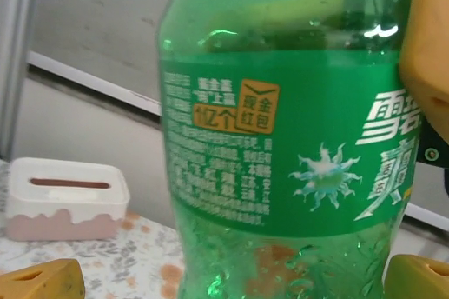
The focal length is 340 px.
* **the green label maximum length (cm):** 5.2
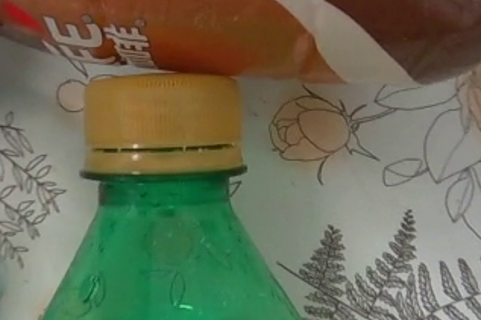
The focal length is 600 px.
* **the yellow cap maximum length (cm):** 2.9
